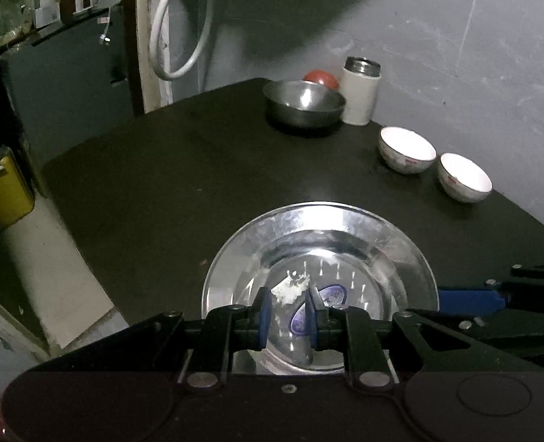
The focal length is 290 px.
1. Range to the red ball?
Approximately 45.2 cm.
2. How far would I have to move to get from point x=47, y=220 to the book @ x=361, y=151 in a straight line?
There isn't a book in this view.
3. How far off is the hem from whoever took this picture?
This photo doesn't show any hem.
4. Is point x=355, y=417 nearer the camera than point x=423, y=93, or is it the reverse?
It looks like point x=355, y=417 is nearer.
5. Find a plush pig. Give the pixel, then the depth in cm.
I'd need a view that shows the plush pig, and this one doesn't.
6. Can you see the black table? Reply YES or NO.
YES
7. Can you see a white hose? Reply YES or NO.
YES
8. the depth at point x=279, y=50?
I'd say 53.0 cm.
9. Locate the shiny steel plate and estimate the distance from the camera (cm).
x=321, y=244, 21.1 cm
